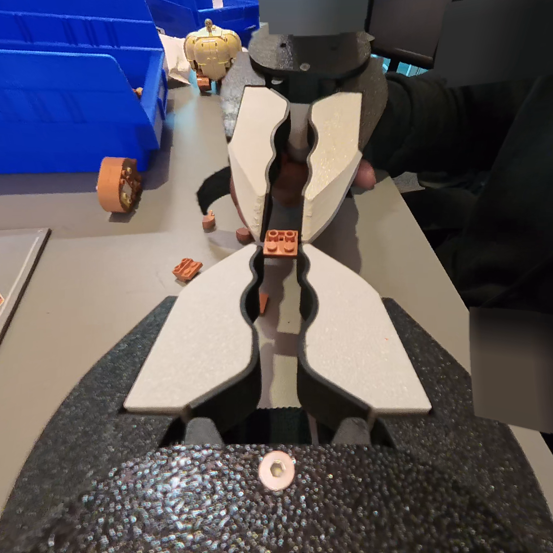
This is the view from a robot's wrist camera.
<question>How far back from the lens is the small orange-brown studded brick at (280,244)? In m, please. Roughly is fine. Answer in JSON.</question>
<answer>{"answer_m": 0.14}</answer>
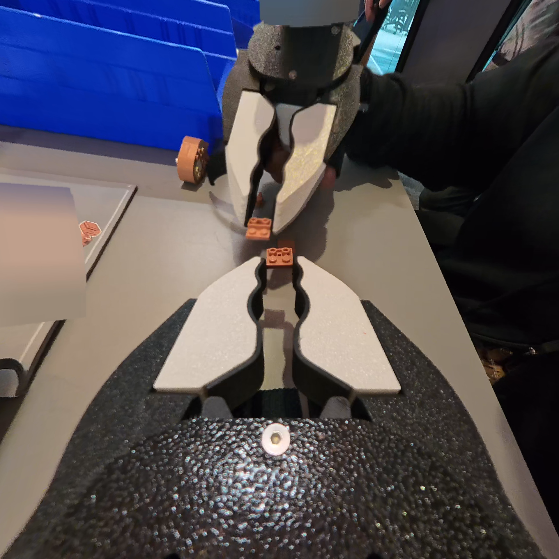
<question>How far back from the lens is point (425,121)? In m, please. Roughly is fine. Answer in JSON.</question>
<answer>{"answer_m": 0.29}</answer>
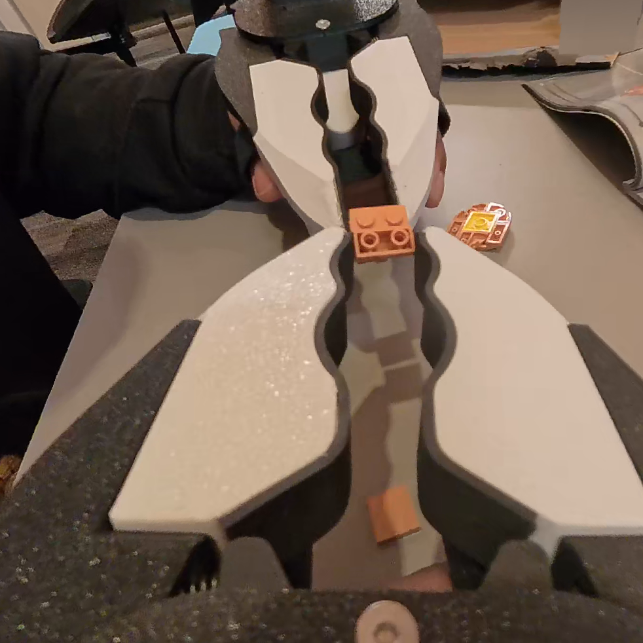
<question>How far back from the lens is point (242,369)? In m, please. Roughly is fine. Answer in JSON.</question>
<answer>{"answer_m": 0.09}</answer>
